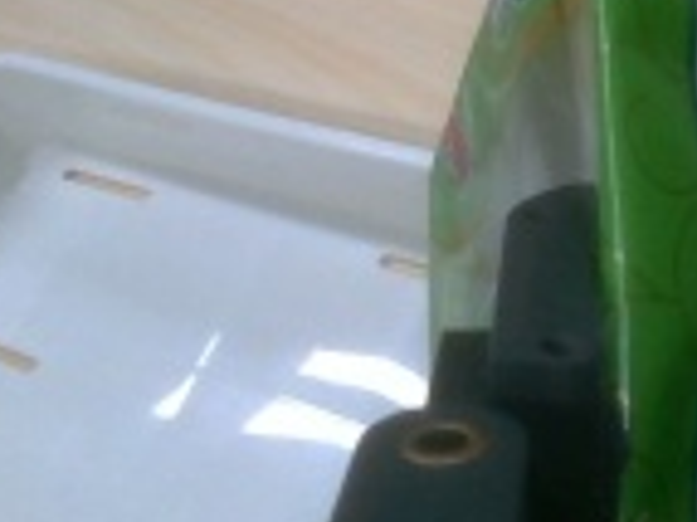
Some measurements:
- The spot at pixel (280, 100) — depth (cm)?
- about 33.0 cm
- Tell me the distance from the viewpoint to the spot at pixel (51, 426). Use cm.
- about 29.8 cm
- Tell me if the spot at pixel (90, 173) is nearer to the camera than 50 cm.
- yes
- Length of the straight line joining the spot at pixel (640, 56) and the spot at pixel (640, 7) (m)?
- about 0.004 m
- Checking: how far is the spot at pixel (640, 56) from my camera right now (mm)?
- about 88 mm
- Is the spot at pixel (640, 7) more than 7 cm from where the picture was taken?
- yes
